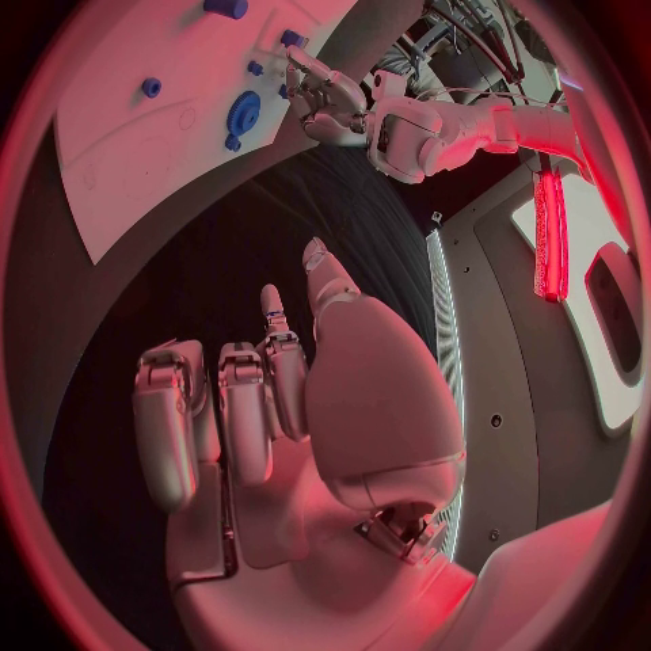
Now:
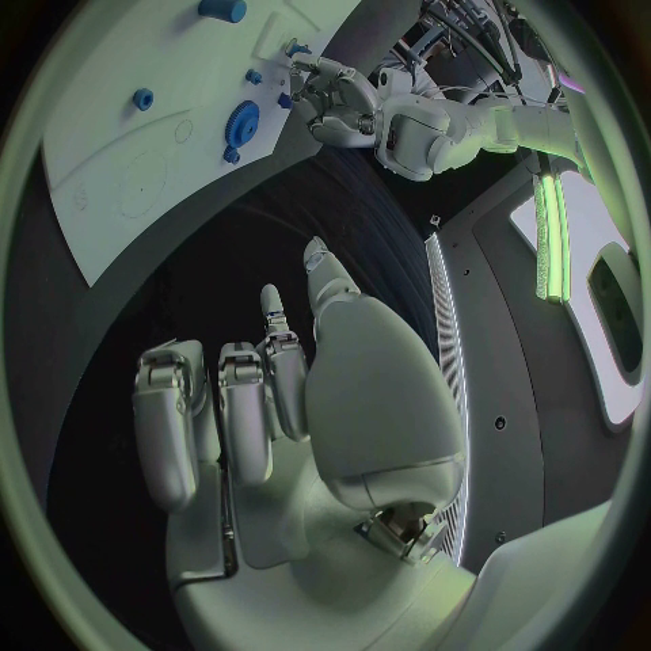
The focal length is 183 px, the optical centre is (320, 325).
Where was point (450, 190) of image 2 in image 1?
[453, 188]
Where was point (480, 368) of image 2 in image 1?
[478, 366]
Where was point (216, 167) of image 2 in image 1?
[218, 154]
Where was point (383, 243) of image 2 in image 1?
[383, 237]
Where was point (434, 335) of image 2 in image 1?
[433, 332]
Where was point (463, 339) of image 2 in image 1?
[461, 338]
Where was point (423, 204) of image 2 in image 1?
[425, 200]
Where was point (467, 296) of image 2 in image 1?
[466, 294]
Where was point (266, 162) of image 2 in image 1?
[267, 151]
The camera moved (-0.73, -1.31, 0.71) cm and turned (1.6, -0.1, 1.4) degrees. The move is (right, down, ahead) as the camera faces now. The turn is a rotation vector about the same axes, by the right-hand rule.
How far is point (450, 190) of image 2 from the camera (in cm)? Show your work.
Match in image 1: (453, 188)
Lens distortion: too large to triangulate
Depth by eye ≈ 207.0 cm
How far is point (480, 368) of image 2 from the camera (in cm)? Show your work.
Match in image 1: (478, 366)
Lens distortion: too large to triangulate
Depth by eye ≈ 116.6 cm
